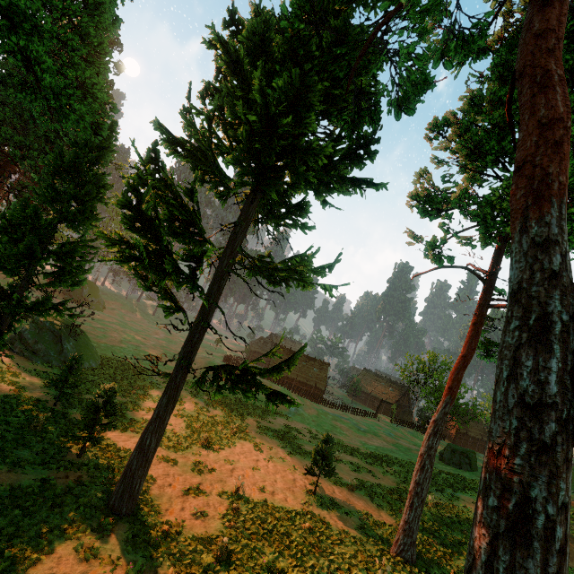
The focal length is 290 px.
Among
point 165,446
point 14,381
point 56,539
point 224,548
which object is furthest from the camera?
point 14,381

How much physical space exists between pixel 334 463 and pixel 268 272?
21.2 m

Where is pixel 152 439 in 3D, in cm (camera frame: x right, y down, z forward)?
(-528, 602, 1130)

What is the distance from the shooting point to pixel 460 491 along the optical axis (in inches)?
946

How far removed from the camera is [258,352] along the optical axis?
6944cm

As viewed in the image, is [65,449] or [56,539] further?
[65,449]

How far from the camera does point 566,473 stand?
143 inches

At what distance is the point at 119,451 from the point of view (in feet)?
51.9

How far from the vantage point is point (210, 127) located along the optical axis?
38.9ft

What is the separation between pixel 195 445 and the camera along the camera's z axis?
19828 millimetres

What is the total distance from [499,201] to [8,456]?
867 inches

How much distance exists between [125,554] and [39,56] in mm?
15399

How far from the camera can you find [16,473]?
35.9 ft

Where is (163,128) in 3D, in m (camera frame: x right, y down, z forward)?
(-5.20, -6.67, 12.09)

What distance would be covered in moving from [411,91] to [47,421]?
23.3m

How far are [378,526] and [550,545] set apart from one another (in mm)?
15888

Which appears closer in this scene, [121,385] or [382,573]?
[382,573]

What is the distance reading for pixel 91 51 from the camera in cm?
904

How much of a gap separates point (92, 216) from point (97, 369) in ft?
65.0

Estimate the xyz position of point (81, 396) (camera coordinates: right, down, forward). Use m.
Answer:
(-15.63, 8.34, 21.80)

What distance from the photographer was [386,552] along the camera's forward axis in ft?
43.4

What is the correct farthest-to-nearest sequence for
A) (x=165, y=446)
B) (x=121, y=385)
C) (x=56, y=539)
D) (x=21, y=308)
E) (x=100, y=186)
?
(x=121, y=385) → (x=165, y=446) → (x=100, y=186) → (x=21, y=308) → (x=56, y=539)

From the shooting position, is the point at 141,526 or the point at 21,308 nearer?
the point at 141,526
